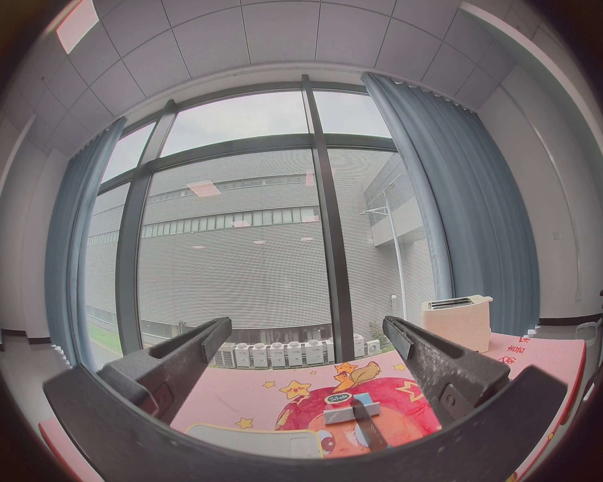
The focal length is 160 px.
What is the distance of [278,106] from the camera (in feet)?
3.952

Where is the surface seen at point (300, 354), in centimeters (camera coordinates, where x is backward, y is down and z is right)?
(-83.4, 65.9, -0.8)

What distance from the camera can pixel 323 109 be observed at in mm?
1121

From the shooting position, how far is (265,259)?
3.134ft

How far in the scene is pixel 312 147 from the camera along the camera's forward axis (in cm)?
109.1

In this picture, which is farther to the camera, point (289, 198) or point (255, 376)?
point (289, 198)

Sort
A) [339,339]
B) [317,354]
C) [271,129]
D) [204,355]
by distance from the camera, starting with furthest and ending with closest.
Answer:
1. [271,129]
2. [317,354]
3. [339,339]
4. [204,355]

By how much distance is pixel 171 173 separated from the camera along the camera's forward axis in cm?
105.2

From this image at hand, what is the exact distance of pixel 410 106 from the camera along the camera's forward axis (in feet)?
2.852

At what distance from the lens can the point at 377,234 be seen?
891mm

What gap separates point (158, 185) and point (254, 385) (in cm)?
151.0

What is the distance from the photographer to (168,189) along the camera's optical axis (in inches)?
40.46

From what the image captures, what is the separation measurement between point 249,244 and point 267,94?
149.3cm

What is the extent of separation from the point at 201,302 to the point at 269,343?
49.0 cm

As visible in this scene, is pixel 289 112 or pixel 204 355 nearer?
pixel 204 355

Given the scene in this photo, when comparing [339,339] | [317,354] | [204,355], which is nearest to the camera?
[204,355]

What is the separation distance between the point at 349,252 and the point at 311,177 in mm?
575

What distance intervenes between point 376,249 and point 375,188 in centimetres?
39.3

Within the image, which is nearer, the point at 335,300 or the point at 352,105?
the point at 335,300

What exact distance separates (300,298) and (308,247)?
30.5 cm

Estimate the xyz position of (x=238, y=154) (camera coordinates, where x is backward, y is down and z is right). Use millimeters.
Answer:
(-1081, -638, -467)

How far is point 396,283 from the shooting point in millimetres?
838

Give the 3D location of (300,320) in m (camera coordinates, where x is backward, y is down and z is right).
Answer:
(-0.891, 0.457, -0.006)
